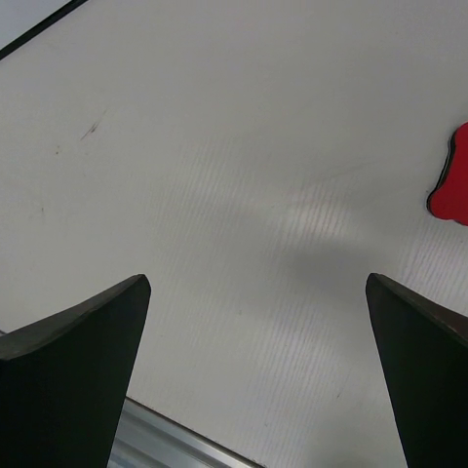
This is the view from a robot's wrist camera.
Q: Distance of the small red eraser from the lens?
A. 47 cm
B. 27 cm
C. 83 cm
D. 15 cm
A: B
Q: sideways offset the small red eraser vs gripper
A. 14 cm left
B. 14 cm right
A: B
